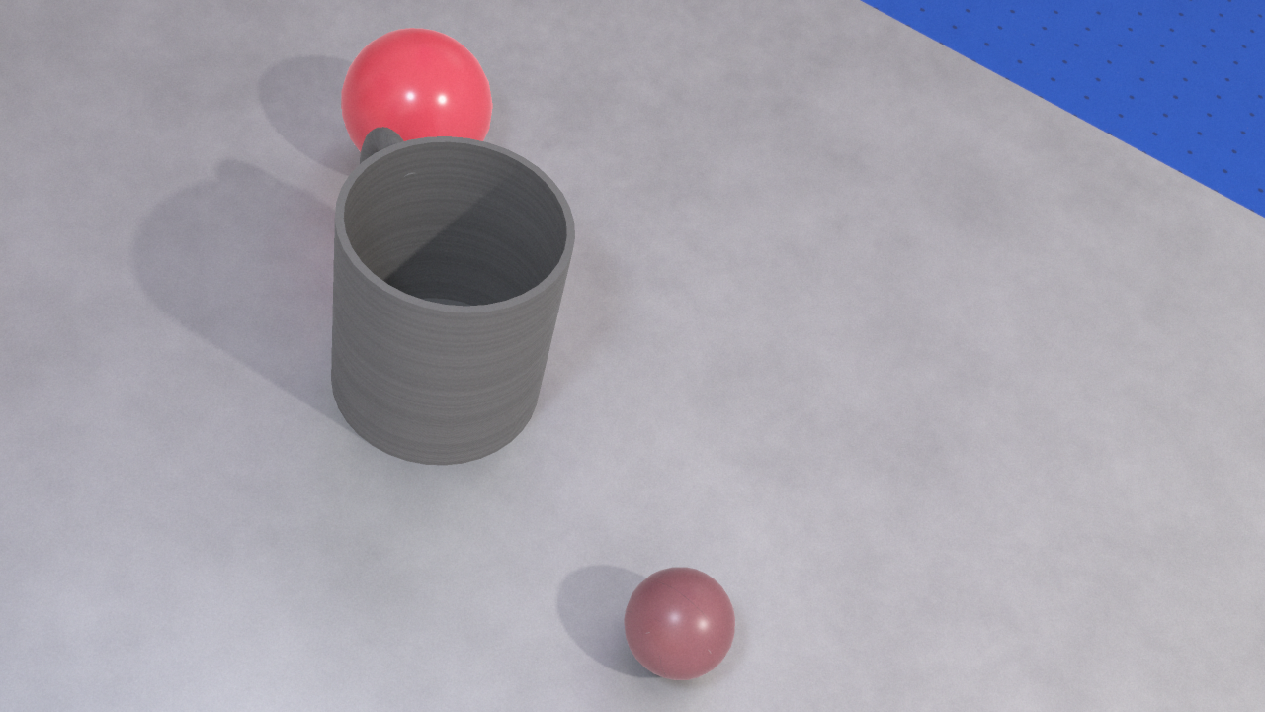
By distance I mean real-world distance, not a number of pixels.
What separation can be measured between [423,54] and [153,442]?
19.5cm

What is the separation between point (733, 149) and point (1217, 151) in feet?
5.158

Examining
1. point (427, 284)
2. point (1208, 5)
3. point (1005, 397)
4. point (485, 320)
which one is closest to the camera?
point (485, 320)

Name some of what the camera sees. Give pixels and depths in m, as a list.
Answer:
- mug [445,253]: 0.531 m

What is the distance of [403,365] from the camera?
460 mm

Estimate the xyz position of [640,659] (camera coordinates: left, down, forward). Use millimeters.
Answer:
(-3, 106, 454)

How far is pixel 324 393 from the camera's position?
0.518 meters

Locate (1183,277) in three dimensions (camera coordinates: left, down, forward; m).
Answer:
(-0.281, -0.040, 0.661)

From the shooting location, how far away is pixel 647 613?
1.473ft

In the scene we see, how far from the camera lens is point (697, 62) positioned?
69.0 cm

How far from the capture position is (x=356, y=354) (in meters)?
0.472

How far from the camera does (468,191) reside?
1.649ft

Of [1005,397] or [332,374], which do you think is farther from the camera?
[1005,397]

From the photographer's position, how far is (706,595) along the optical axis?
0.451m

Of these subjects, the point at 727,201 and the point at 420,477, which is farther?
the point at 727,201

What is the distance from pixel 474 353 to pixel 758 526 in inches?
5.60

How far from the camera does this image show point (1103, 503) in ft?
1.840

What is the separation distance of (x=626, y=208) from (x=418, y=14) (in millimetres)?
161
